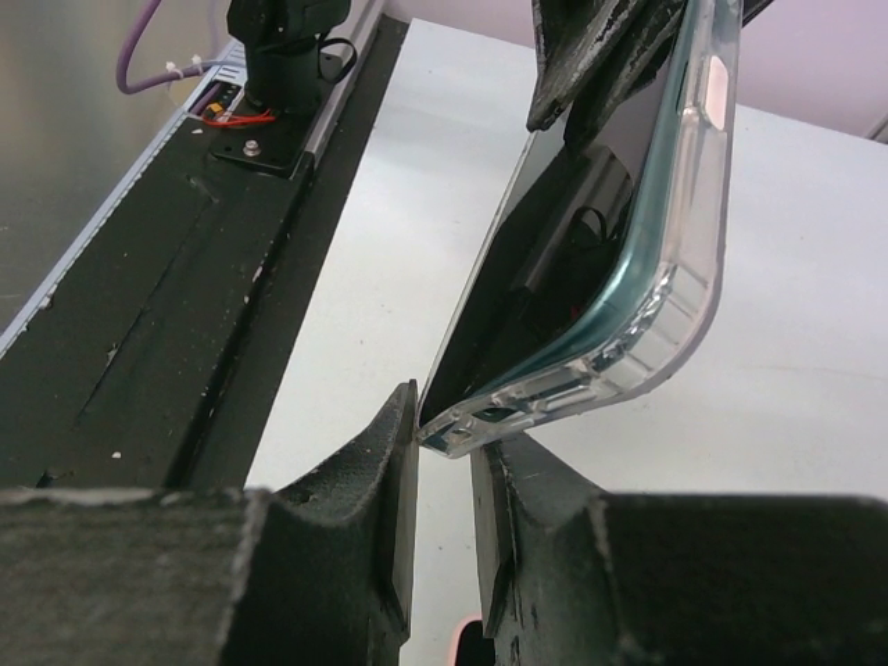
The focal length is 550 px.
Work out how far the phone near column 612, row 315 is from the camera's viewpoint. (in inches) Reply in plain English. Somewhere near 2.8 inches.
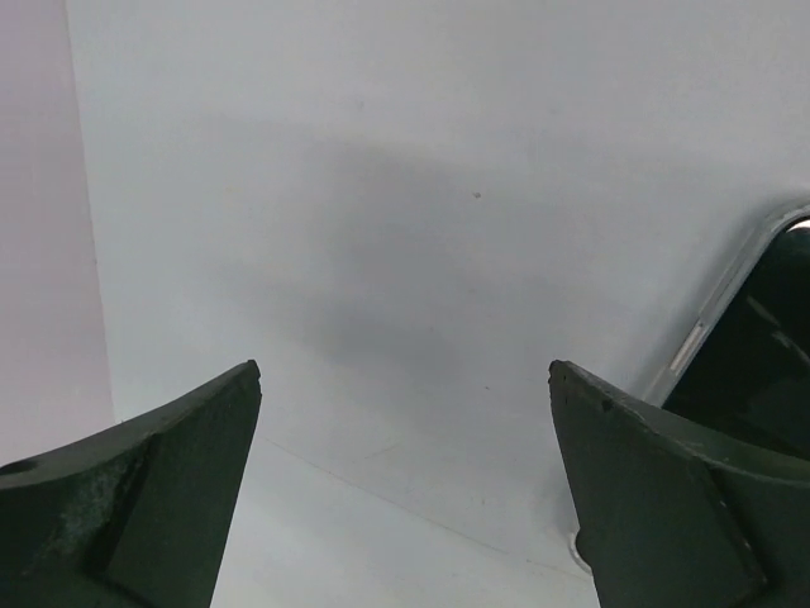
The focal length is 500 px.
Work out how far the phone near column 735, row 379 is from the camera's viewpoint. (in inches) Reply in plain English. Somewhere near 5.8 inches.
